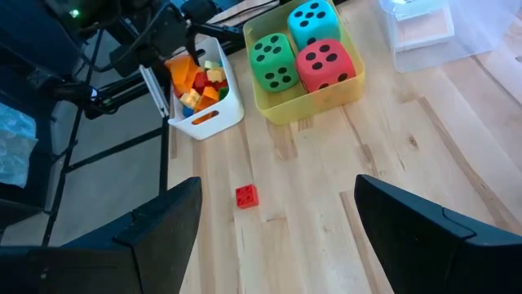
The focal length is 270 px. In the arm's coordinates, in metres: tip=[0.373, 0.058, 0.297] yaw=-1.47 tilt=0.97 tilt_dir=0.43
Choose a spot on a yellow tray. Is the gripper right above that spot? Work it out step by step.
Yellow tray: pixel (289, 105)
Where the gripper would land: (368, 268)
Error right in the picture ≈ -0.073 m
Error up in the picture ≈ 0.253 m
Picture right, in the arm's axes = (cos(yaw), sin(yaw)) = (cos(-1.47), sin(-1.47)) = (0.101, -0.995)
Picture up, in the arm's axes = (-sin(yaw), cos(yaw)) = (0.995, 0.101)
Move = error right × picture right + error up × picture up = -0.073 × (0.101, -0.995) + 0.253 × (0.995, 0.101) = (0.244, 0.098) m
Goal = tip + move = (0.373, 0.058) + (0.244, 0.098) = (0.617, 0.156) m
Distance to move = √(0.244² + 0.098²) = 0.263 m
Lined up (within 0.02 m)? 0.263 ≥ 0.02, so no
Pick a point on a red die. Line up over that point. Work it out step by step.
Red die: pixel (325, 68)
Where the gripper would land: (368, 268)
Error right in the picture ≈ 0.000 m
Error up in the picture ≈ 0.279 m
Picture right, in the arm's axes = (cos(yaw), sin(yaw)) = (cos(-1.47), sin(-1.47)) = (0.101, -0.995)
Picture up, in the arm's axes = (-sin(yaw), cos(yaw)) = (0.995, 0.101)
Move = error right × picture right + error up × picture up = 0.000 × (0.101, -0.995) + 0.279 × (0.995, 0.101) = (0.278, 0.028) m
Goal = tip + move = (0.373, 0.058) + (0.278, 0.028) = (0.651, 0.086) m
Distance to move = √(0.278² + 0.028²) = 0.279 m
Lined up already (within 0.02 m)? 0.279 ≥ 0.02, so no
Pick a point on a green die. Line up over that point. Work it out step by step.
Green die: pixel (272, 60)
Where the gripper would land: (368, 268)
Error right in the picture ≈ -0.086 m
Error up in the picture ≈ 0.335 m
Picture right, in the arm's axes = (cos(yaw), sin(yaw)) = (cos(-1.47), sin(-1.47)) = (0.101, -0.995)
Picture up, in the arm's axes = (-sin(yaw), cos(yaw)) = (0.995, 0.101)
Move = error right × picture right + error up × picture up = -0.086 × (0.101, -0.995) + 0.335 × (0.995, 0.101) = (0.325, 0.119) m
Goal = tip + move = (0.373, 0.058) + (0.325, 0.119) = (0.698, 0.177) m
Distance to move = √(0.325² + 0.119²) = 0.346 m
Lined up already (within 0.02 m)? 0.346 ≥ 0.02, so no
